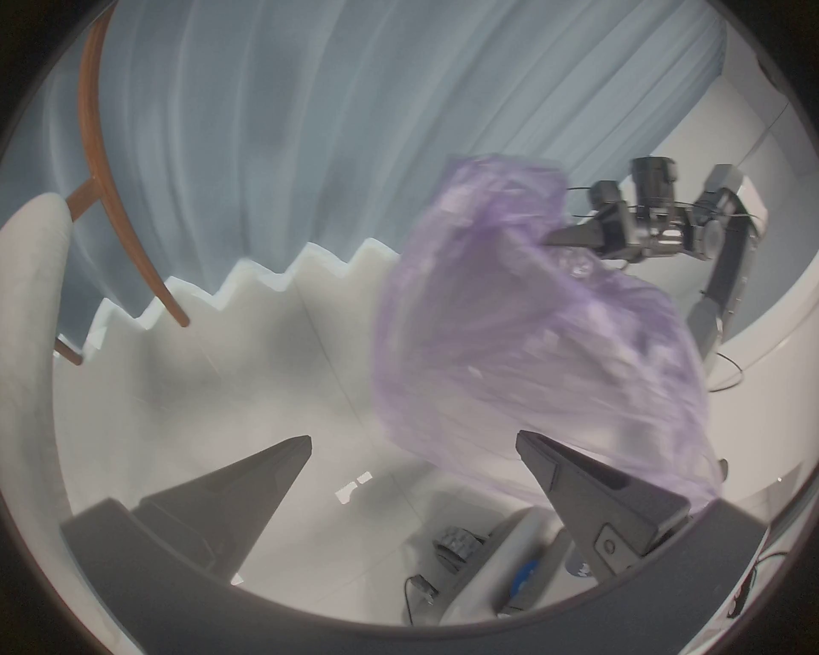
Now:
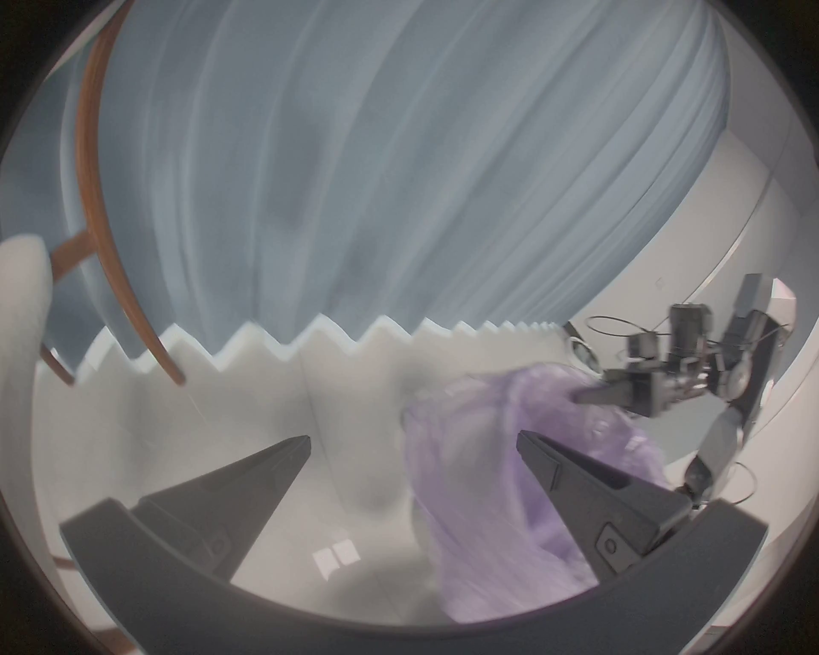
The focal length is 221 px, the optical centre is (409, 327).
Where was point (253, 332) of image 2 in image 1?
[247, 269]
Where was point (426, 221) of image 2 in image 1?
[400, 133]
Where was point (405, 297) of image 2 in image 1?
[389, 218]
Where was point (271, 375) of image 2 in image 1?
[271, 305]
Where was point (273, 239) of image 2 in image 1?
[257, 168]
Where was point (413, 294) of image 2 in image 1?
[397, 213]
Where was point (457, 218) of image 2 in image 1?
[431, 133]
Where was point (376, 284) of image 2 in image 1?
[359, 202]
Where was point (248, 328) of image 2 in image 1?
[241, 265]
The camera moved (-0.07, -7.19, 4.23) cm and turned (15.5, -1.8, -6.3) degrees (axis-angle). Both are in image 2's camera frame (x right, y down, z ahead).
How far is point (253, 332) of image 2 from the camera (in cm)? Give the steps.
Same point in image 1: (247, 269)
Lens distortion: too large to triangulate
Estimated depth ≈ 50.8 cm
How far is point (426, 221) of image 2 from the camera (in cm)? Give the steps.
Same point in image 1: (400, 133)
Lens distortion: too large to triangulate
Estimated depth ≈ 38.6 cm
